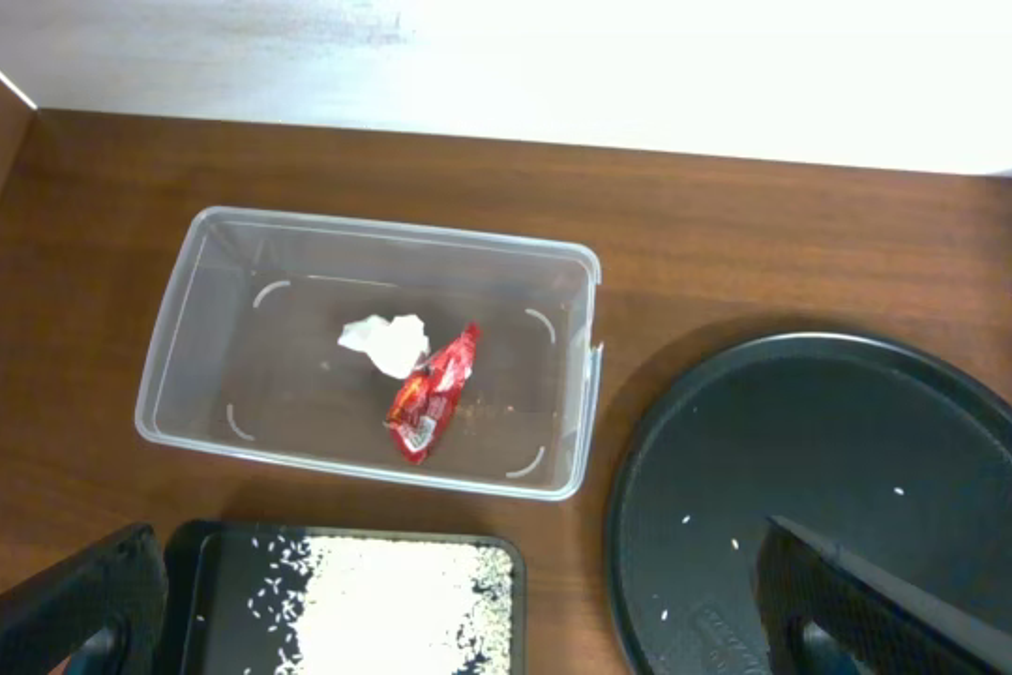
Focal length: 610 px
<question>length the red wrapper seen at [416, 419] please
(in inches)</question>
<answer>approximately 3.9 inches</answer>
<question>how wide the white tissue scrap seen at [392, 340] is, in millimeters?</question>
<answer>approximately 59 millimeters</answer>
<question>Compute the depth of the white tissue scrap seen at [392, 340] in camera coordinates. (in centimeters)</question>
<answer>approximately 49.8 centimeters</answer>
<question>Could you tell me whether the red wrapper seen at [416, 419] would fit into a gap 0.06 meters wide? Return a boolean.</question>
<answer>true</answer>
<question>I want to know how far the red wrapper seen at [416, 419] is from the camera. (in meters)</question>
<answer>approximately 0.488 meters</answer>
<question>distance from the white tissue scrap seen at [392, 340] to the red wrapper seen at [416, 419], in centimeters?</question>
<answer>approximately 6.7 centimeters</answer>
